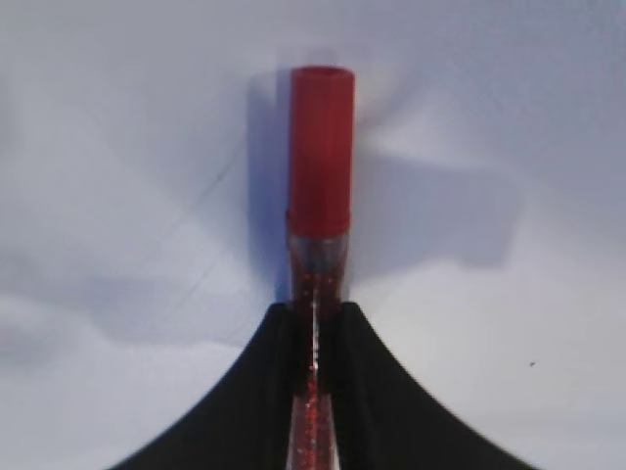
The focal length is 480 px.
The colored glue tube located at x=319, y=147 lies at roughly 4 inches from the camera.
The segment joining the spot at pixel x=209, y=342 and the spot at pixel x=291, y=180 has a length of 2 inches.
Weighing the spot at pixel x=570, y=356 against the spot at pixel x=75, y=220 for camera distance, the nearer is the spot at pixel x=75, y=220.
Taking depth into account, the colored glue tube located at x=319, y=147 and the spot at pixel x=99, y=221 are 2 inches apart.
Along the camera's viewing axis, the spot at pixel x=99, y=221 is 4 inches out.
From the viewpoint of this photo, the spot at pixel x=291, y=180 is 4 inches away.
